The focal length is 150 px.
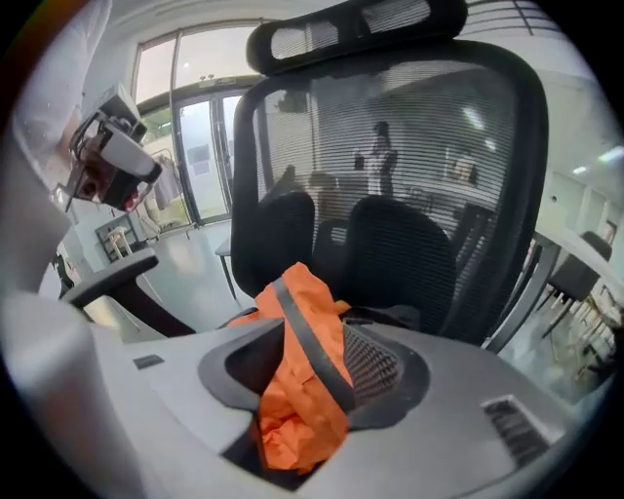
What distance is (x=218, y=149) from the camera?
6.986 ft

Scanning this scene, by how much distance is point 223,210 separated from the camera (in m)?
2.79

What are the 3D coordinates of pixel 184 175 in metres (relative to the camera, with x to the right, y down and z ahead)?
(-2.554, -1.402, 2.208)

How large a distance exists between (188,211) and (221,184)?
108.5cm

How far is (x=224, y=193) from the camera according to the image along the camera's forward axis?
2604 millimetres

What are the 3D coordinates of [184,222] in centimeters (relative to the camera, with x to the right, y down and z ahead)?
(-299.3, -54.5, 277.2)

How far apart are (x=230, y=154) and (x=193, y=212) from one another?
1.54m

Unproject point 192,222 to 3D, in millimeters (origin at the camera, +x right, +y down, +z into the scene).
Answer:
(-2765, -536, 2806)

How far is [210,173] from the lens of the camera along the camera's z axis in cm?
233.3

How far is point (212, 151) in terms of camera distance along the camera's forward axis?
2.11m

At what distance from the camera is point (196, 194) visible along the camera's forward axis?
2.47 m

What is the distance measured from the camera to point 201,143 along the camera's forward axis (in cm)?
197.4

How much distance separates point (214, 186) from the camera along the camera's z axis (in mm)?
2486

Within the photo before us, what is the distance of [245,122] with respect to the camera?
9.05 inches

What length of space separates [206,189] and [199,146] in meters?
0.85
